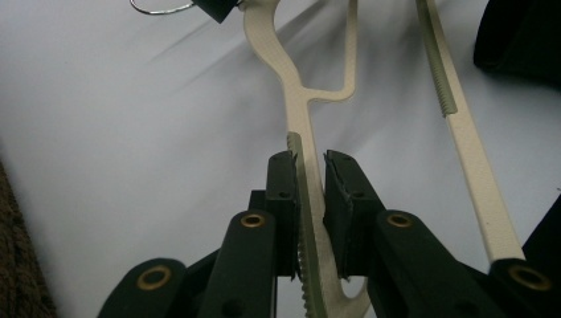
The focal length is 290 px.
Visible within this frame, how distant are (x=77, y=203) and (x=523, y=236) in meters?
0.249

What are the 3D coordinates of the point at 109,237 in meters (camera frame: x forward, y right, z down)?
(0.165, -0.099, 0.045)

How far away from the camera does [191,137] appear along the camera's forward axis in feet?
0.625

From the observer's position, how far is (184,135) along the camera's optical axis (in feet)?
0.630

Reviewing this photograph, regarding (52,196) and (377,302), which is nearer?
(377,302)

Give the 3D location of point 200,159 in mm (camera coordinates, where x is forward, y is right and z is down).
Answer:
(182, -51, 0)

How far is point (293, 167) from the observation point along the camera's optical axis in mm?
96

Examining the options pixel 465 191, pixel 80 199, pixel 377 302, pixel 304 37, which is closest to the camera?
pixel 377 302

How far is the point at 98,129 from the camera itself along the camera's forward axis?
8.01 inches

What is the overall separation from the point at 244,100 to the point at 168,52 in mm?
86

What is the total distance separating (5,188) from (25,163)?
0.081ft

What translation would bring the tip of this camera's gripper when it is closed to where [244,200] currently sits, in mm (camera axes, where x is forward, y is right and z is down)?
(52, -31, 16)

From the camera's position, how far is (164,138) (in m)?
0.193

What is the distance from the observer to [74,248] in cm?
16.4

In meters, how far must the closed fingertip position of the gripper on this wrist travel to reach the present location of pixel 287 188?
0.030

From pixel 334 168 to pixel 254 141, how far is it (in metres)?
0.097

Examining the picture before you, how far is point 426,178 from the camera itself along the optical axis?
0.159 meters

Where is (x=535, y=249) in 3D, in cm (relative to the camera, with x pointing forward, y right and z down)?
(13.5, 12.0, 4.3)

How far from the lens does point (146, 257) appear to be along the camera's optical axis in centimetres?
15.7

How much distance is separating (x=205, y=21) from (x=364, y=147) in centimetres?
17.4

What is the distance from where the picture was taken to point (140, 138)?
0.640ft

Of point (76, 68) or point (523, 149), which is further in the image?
point (76, 68)

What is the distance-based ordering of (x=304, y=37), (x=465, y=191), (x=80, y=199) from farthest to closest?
(x=304, y=37), (x=80, y=199), (x=465, y=191)

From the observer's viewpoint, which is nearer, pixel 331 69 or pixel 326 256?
pixel 326 256

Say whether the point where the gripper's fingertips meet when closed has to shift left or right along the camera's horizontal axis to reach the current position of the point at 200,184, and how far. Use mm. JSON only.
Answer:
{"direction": "left", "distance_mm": 58}

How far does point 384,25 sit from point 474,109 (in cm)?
9.1

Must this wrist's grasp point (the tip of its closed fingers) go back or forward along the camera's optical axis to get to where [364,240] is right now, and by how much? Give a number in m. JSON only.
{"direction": "back", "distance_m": 0.036}
